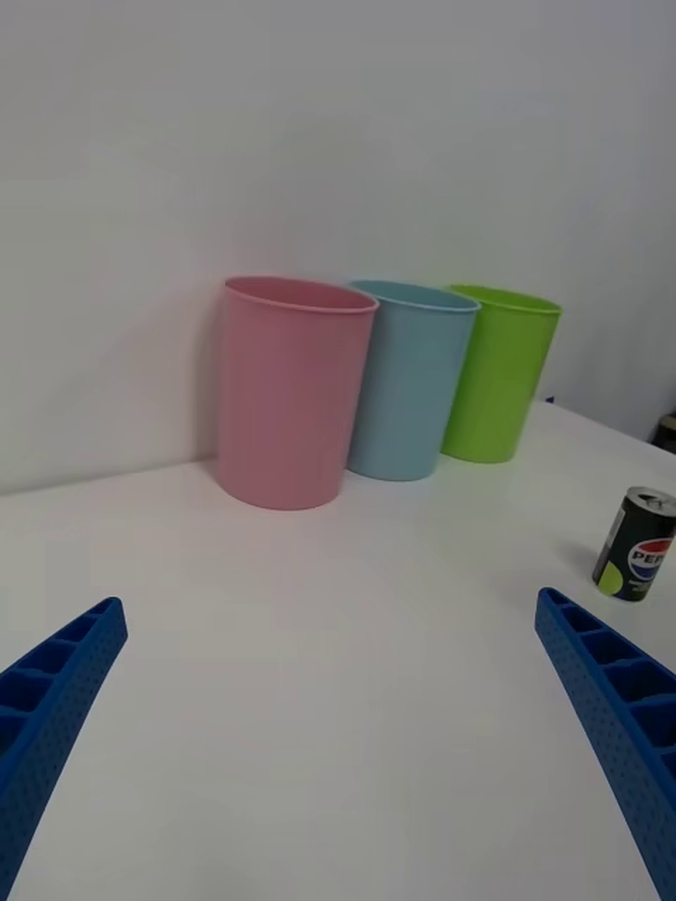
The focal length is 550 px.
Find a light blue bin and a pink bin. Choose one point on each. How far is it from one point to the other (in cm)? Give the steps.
Light blue bin: at (416, 355), depth ~ 59.1 cm
Pink bin: at (289, 376), depth ~ 50.5 cm
Offset across the image ~ 13.3 cm
Depth offset = 59.1 - 50.5 = 8.6 cm
Straight-line distance = sqrt(offset across the image**2 + depth offset**2) = sqrt(13.3**2 + 8.6**2) = 15.8 cm
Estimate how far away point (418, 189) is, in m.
0.671
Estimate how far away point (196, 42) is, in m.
0.469
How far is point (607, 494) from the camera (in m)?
0.700
